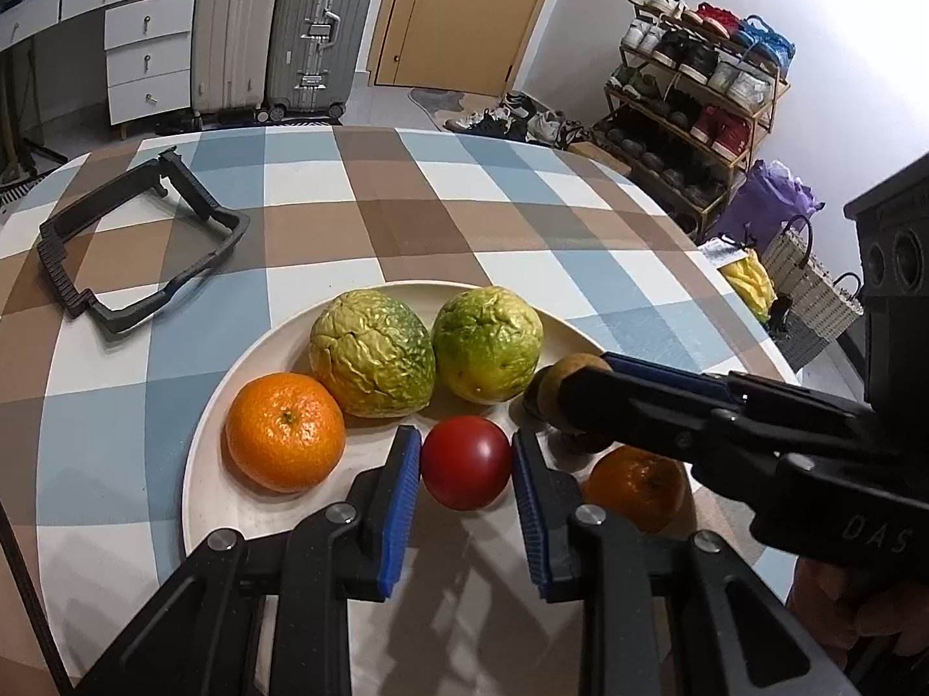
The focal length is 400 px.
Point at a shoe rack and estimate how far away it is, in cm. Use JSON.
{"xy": [760, 121], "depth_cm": 99.7}
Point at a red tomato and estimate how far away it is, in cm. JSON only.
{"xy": [467, 455], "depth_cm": 11.4}
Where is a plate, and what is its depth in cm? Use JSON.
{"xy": [463, 668], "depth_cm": 10.0}
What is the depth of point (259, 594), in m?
0.062
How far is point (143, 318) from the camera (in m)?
0.141
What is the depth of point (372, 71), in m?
1.721
